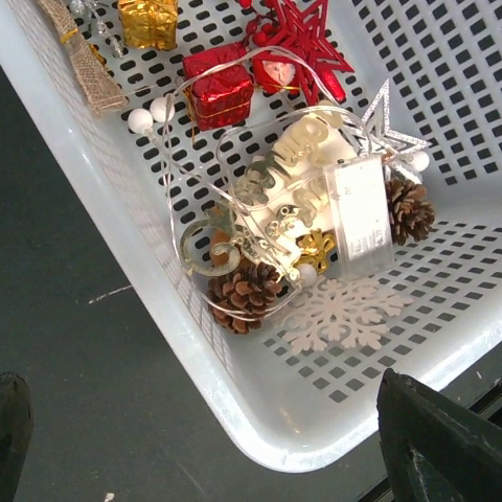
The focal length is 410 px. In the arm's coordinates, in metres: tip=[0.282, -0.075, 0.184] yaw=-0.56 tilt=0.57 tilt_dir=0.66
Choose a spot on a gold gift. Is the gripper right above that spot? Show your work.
Gold gift: pixel (147, 21)
Spot straight below the gripper: (168, 351)
Gap right in the image ≈ -0.007 m
Gap up in the image ≈ 0.179 m
Image right, in the arm's axes = (cos(yaw), sin(yaw)) = (cos(-0.56), sin(-0.56)) = (0.847, -0.531)
Image up, in the arm's axes = (-sin(yaw), cos(yaw)) = (0.531, 0.847)
Move = gap right × image right + gap up × image up = -0.007 × (0.847, -0.531) + 0.179 × (0.531, 0.847) = (0.089, 0.155) m
Target = tip + move = (0.282, -0.075) + (0.089, 0.155) = (0.371, 0.080) m
Length of the move = √(0.089² + 0.155²) = 0.179 m
Lined up (within 0.02 m)? 0.179 ≥ 0.02, so no
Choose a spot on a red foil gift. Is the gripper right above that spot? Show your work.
Red foil gift: pixel (220, 98)
Spot straight below the gripper: (168, 351)
Gap right in the image ≈ 0.035 m
Gap up in the image ≈ 0.135 m
Image right, in the arm's axes = (cos(yaw), sin(yaw)) = (cos(-0.56), sin(-0.56)) = (0.847, -0.531)
Image up, in the arm's axes = (-sin(yaw), cos(yaw)) = (0.531, 0.847)
Move = gap right × image right + gap up × image up = 0.035 × (0.847, -0.531) + 0.135 × (0.531, 0.847) = (0.101, 0.096) m
Target = tip + move = (0.282, -0.075) + (0.101, 0.096) = (0.383, 0.021) m
Length of the move = √(0.101² + 0.096²) = 0.139 m
Lined up (within 0.02 m)? 0.139 ≥ 0.02, so no
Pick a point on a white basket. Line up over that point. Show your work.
White basket: pixel (457, 58)
Spot straight below the gripper: (168, 351)
Gap right in the image ≈ 0.185 m
Gap up in the image ≈ 0.172 m
Image right, in the arm's axes = (cos(yaw), sin(yaw)) = (cos(-0.56), sin(-0.56)) = (0.847, -0.531)
Image up, in the arm's axes = (-sin(yaw), cos(yaw)) = (0.531, 0.847)
Move = gap right × image right + gap up × image up = 0.185 × (0.847, -0.531) + 0.172 × (0.531, 0.847) = (0.248, 0.047) m
Target = tip + move = (0.282, -0.075) + (0.248, 0.047) = (0.530, -0.028) m
Length of the move = √(0.248² + 0.047²) = 0.252 m
Lined up to begin with (within 0.02 m)? 0.252 ≥ 0.02, so no
